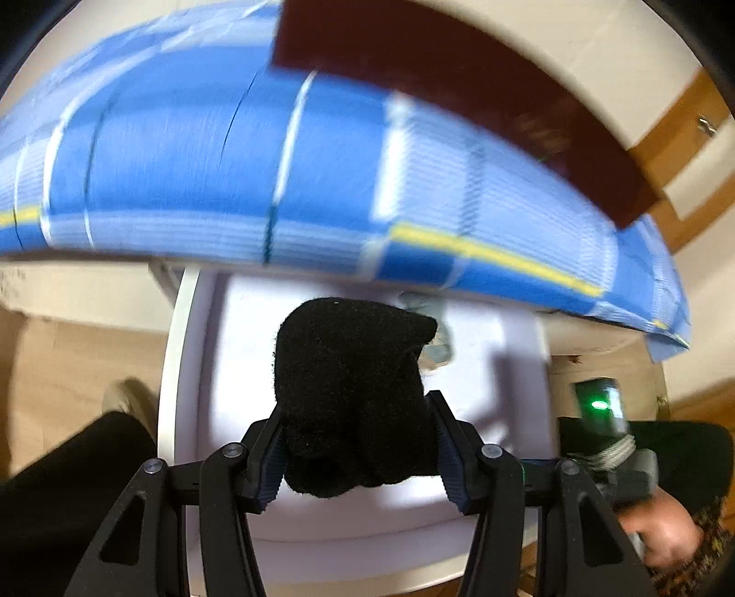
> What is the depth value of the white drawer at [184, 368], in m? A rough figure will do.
Approximately 0.22 m.
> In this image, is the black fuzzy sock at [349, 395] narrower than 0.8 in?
no
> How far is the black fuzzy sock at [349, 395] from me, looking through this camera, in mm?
The camera is 85 mm from the black fuzzy sock at [349, 395].
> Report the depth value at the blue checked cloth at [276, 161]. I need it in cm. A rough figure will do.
The blue checked cloth at [276, 161] sits about 10 cm away.
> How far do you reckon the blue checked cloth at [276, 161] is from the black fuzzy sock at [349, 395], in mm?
Just about 93 mm.
